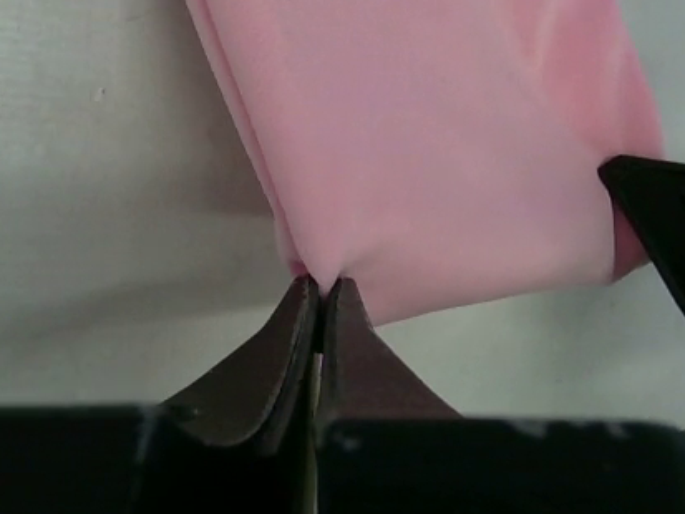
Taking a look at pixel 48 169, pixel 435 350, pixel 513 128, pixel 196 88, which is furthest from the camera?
pixel 435 350

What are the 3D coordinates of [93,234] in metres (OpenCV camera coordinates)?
(-0.077, -0.007, 0.202)

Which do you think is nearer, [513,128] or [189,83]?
[189,83]

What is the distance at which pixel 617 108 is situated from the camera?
0.934 ft

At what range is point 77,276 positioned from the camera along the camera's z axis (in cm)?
20.1

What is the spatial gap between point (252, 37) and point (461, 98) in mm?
91

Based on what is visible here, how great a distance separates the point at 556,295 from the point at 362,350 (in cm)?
26.0

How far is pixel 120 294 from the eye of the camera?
0.209 meters

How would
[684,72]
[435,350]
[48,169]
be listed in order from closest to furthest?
[48,169], [435,350], [684,72]

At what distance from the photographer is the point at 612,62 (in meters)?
0.287

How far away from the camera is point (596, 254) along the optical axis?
272 millimetres

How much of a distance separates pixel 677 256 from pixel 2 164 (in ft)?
0.780

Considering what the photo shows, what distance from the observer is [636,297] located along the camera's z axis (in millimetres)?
378

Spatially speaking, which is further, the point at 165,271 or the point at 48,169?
the point at 165,271

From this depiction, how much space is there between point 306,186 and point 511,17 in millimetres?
130

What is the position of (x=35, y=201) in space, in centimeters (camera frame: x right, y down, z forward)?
(-9.0, -1.6, 19.1)

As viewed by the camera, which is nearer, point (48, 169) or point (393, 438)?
point (393, 438)

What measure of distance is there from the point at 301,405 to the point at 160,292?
0.486 feet

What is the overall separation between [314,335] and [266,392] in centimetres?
3.0

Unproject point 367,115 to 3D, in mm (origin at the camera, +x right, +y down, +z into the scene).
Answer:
(9, -50, 228)

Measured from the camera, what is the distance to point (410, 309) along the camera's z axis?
0.225m

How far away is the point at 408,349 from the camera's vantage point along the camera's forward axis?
282mm

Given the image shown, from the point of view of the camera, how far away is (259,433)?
0.066 m
